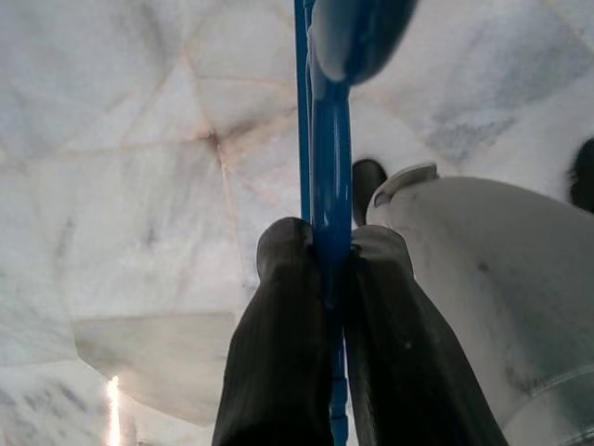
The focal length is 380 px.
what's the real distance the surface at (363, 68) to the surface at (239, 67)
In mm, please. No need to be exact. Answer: 564 millimeters
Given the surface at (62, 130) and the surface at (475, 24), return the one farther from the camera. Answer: the surface at (62, 130)
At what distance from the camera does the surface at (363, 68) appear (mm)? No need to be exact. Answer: 72 millimeters
